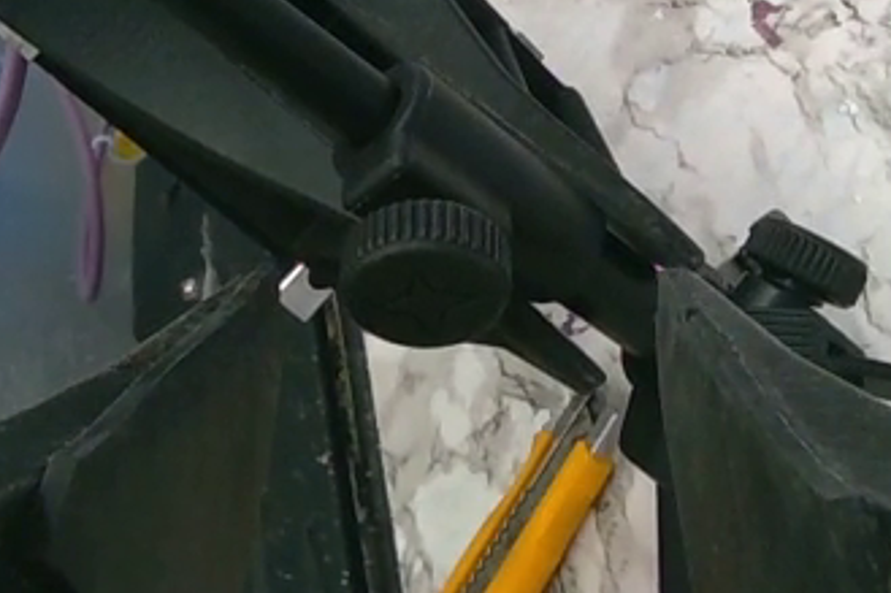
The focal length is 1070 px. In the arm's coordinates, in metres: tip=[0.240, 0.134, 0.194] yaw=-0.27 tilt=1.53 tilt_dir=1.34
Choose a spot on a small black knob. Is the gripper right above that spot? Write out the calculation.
Small black knob: pixel (423, 282)
Where the gripper would land: (465, 296)
Error right in the image ≈ 0.007 m (as if seen from straight overhead; perspective puts the point's pixel left of the landing spot)
Error up in the image ≈ -0.008 m
Image right, in the arm's axes = (cos(yaw), sin(yaw)) = (cos(-0.27), sin(-0.27)) = (0.964, -0.267)
Image up, in the arm's axes = (-sin(yaw), cos(yaw)) = (0.267, 0.964)
Move = error right * image right + error up * image up = 0.007 * (0.964, -0.267) + (-0.008) * (0.267, 0.964) = (0.005, -0.010) m
New position = tip + move = (0.240, 0.134) + (0.005, -0.010) = (0.245, 0.124) m
Distance to move = sqrt(0.005^2 + (-0.010)^2) = 0.011 m
Lined up (within 0.02 m)? 0.011 < 0.02, so yes
